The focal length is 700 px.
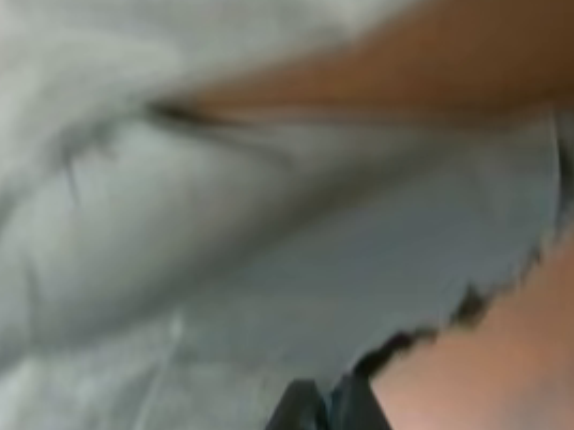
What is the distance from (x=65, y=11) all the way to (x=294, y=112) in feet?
0.489

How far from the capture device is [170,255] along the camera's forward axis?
13.59 inches

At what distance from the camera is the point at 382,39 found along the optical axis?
1.071ft

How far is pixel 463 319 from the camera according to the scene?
0.298 m

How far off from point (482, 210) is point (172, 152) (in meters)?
0.155

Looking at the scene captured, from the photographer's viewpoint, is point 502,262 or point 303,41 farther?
point 303,41

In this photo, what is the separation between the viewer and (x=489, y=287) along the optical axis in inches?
11.68

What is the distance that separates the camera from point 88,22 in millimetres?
379

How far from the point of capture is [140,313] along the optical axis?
33.7 centimetres

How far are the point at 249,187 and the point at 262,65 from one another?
0.062 meters

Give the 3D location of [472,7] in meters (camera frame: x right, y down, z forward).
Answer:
(0.087, -0.097, 0.315)

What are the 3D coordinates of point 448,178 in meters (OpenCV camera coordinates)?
(0.073, -0.016, 0.308)

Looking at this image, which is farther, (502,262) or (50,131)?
(50,131)

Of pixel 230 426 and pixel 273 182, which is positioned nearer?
pixel 230 426

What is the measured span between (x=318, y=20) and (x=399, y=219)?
107 mm

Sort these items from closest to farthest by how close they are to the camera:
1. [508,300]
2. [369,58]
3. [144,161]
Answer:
[508,300]
[369,58]
[144,161]

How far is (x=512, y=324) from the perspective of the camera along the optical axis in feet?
0.956

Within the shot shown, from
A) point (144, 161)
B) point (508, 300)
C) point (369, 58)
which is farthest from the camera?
point (144, 161)

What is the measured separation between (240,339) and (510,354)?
117 mm

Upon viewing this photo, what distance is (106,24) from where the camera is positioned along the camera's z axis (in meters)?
0.376

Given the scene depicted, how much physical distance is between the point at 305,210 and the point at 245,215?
3.0cm

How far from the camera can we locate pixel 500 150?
30.2cm

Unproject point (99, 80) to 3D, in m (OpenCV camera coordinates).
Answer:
(-0.099, -0.072, 0.372)
